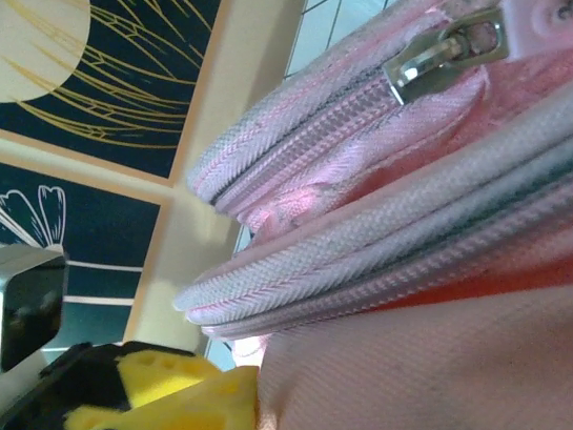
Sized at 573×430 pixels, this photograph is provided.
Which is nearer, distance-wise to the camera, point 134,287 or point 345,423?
point 345,423

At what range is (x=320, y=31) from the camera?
1.894 ft

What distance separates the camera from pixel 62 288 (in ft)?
0.619

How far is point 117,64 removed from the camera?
1.953ft

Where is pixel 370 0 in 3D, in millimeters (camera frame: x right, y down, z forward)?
(96, -246, 489)

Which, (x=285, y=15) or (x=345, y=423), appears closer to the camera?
(x=345, y=423)

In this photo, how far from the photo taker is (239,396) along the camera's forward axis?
72 millimetres

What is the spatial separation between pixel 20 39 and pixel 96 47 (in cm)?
9.3

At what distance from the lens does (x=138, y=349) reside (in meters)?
0.214

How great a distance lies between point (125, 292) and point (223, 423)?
0.638 meters

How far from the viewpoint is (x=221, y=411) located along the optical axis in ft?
0.223

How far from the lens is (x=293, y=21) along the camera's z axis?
2.328 ft

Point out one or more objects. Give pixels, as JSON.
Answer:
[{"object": "zipper slider", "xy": [448, 50]}]

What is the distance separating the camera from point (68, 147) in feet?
1.907

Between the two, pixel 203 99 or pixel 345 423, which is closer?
pixel 345 423

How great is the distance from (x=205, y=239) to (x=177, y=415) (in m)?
0.638

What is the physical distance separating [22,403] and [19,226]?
1.578 feet

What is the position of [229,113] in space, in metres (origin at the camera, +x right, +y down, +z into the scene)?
(-0.093, -0.166, 0.682)
